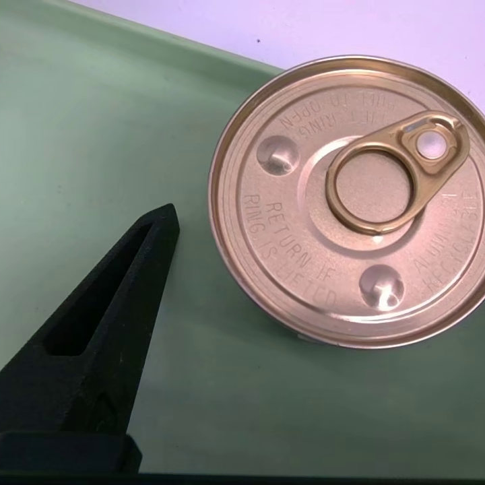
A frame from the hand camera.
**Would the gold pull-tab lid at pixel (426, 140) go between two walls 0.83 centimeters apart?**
no

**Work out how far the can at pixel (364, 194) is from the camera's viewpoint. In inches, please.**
3.8 inches

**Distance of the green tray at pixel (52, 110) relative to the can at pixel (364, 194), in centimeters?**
10.3 centimeters

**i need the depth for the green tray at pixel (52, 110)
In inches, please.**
5.3 inches

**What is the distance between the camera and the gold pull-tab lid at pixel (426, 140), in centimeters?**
9.9 centimeters

